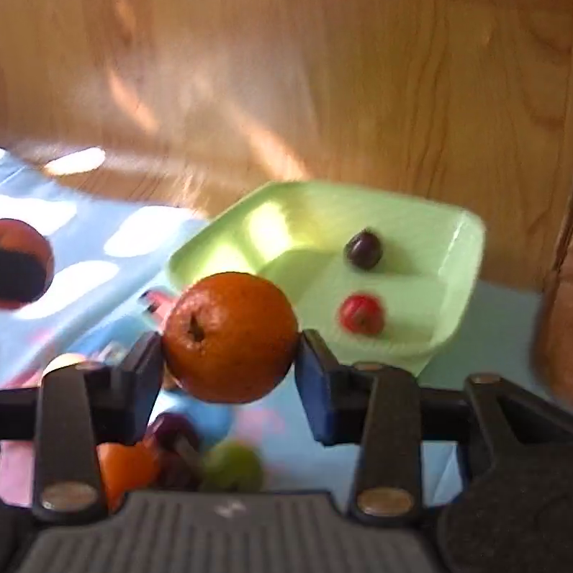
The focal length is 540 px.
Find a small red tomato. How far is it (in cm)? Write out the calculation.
Pixel: (361, 314)
Edges: (339, 310), (385, 317)
Apparent span = √((385 − 339)² + (317 − 310)²) = 47 px
True span ≈ 2.9 cm
Distance from the camera = focal length × true span ÷ apparent span = 540 × 2.9 ÷ 47 = 33.3 cm
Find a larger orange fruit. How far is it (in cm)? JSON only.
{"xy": [232, 327], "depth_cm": 13.4}
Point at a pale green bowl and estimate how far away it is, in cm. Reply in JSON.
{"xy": [289, 233], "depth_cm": 42.7}
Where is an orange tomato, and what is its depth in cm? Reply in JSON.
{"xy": [1, 233], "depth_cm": 18.3}
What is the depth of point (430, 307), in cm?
34.5
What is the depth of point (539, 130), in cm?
33.6
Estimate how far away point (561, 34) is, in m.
0.29
